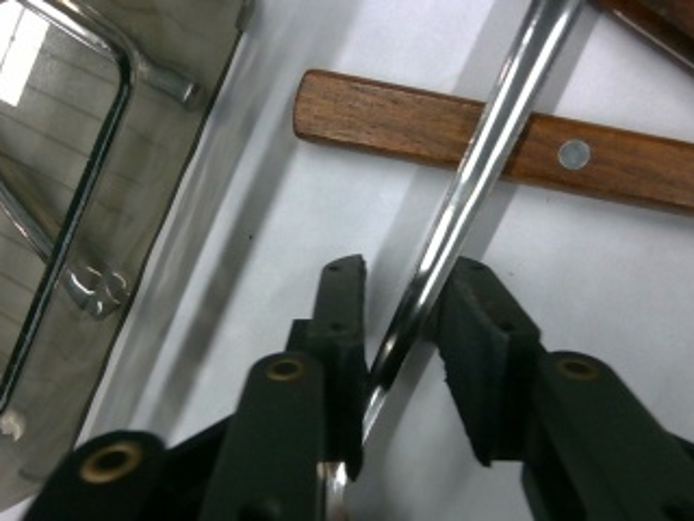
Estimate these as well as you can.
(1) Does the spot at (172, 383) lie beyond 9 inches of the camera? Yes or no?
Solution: no
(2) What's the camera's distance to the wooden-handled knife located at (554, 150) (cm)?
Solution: I'd say 9.4 centimetres.
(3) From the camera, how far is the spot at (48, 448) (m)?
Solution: Approximately 0.119 metres.
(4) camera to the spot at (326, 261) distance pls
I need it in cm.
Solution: Maybe 11.6 centimetres.
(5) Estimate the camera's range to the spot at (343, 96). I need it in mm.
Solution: Depth: 104 millimetres.
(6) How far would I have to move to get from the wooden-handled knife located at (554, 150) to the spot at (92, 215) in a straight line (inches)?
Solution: The distance is about 3.8 inches.
